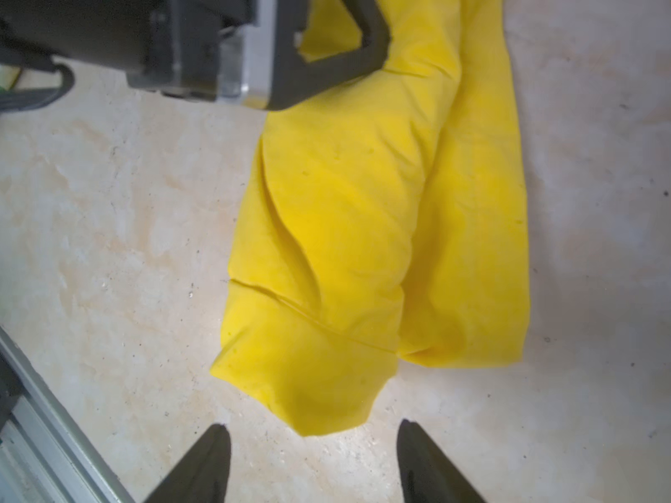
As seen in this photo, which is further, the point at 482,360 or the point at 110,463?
the point at 110,463

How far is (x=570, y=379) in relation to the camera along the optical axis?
0.155 m

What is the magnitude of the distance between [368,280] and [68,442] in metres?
0.311

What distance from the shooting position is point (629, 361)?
15.0cm

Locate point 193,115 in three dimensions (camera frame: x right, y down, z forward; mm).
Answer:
(-111, -99, 216)

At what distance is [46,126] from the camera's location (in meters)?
0.252

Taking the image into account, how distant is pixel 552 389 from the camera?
6.16 inches

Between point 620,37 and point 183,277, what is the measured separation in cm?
29.6

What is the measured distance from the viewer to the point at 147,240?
0.727ft

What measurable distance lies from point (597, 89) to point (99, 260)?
361 mm

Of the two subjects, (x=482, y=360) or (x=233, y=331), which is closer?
(x=233, y=331)

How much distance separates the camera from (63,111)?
248 millimetres

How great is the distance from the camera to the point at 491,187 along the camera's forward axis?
0.498 ft

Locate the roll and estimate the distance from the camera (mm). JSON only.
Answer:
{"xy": [375, 239], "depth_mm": 122}

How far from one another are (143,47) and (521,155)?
182 mm

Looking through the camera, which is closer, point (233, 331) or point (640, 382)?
point (233, 331)

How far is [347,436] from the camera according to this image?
179 millimetres

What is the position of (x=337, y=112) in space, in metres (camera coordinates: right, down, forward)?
(0.000, -0.057, 0.128)
